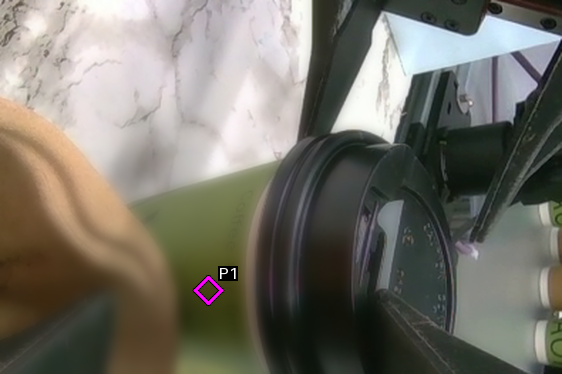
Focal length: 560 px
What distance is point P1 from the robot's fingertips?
9mm.

